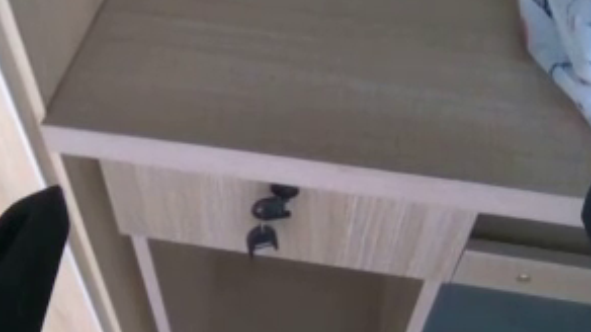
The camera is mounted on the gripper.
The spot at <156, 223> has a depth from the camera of 56.0 centimeters.
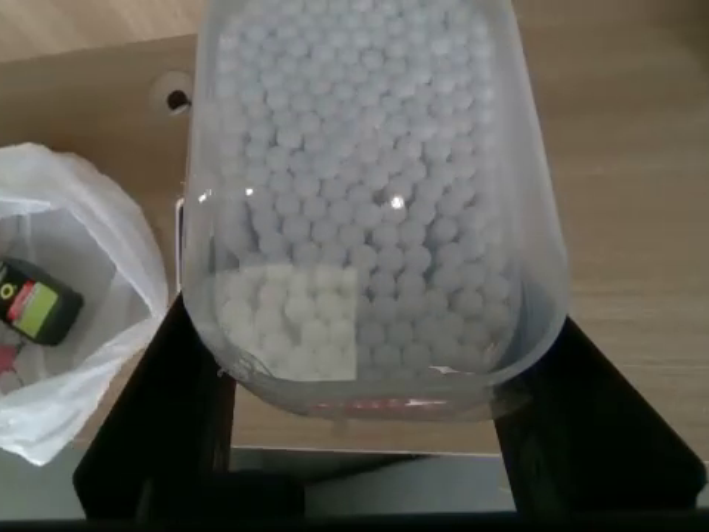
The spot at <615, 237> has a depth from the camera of 49.1 centimeters.
